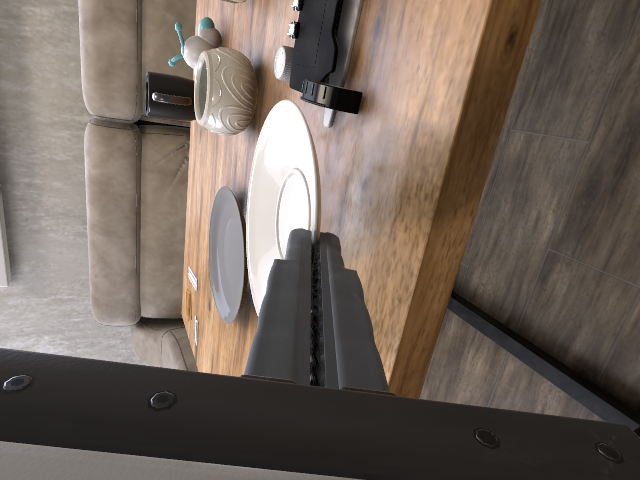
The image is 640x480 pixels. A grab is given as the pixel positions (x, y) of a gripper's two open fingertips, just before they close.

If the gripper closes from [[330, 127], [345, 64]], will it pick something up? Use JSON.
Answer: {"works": true}

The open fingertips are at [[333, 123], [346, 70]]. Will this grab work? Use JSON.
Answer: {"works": true}

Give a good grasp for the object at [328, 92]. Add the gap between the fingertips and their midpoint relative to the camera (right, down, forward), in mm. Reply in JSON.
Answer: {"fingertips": [[332, 122], [343, 70]], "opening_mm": 39, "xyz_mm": [14, -112, 304]}

